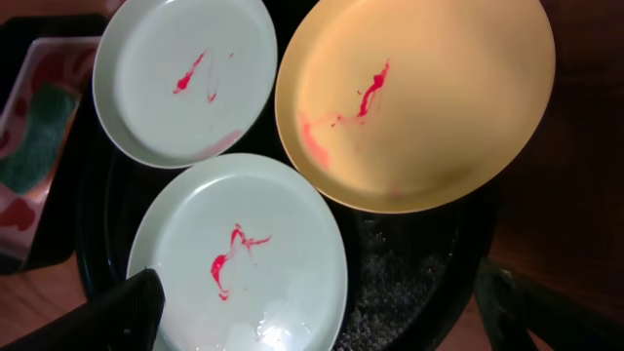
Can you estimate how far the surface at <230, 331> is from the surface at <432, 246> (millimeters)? Roughly 164 millimeters.
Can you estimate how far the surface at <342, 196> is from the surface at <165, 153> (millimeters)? Roughly 176 millimeters.
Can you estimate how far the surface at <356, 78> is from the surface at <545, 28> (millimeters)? Roughly 118 millimeters.
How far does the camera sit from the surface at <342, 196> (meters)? Roughly 0.225 meters.
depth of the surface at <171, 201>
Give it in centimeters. 27.0 centimeters or so.
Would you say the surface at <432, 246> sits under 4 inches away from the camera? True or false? False
